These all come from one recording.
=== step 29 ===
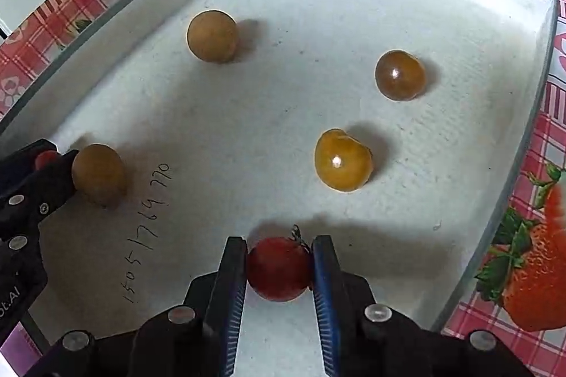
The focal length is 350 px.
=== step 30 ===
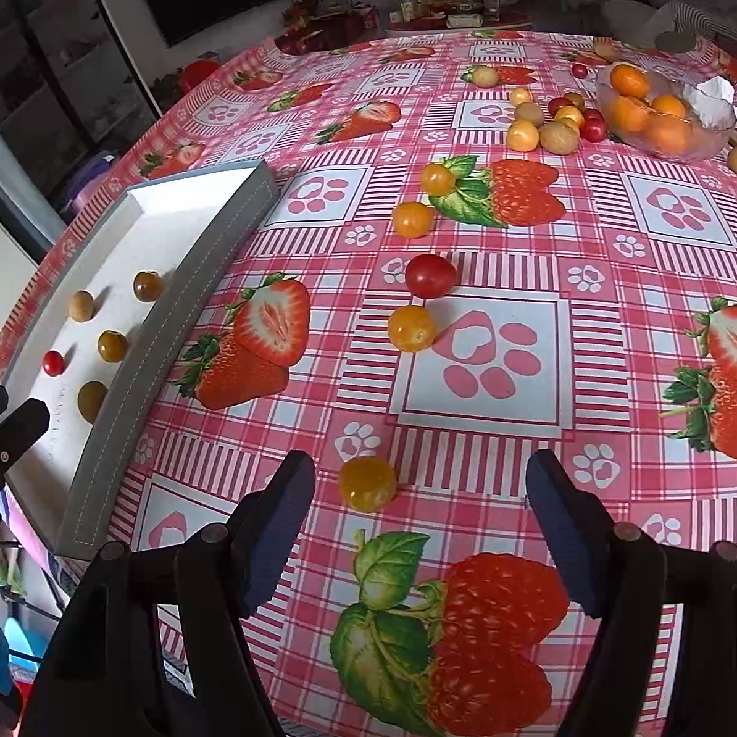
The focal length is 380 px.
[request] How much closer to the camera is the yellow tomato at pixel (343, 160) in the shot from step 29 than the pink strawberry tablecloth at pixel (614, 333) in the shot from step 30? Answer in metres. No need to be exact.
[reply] 0.04 m.
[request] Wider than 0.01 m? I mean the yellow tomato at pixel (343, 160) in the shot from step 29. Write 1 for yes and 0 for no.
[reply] 1
